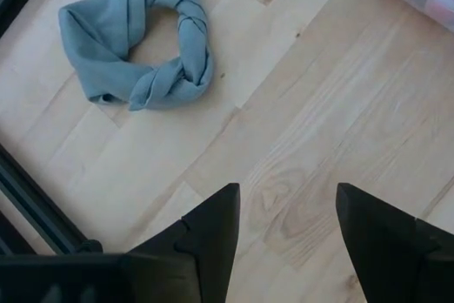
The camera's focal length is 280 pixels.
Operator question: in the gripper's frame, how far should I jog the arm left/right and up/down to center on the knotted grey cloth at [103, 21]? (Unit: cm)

left 17.6 cm, then up 8.1 cm

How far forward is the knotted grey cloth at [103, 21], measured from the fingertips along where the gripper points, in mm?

215 mm

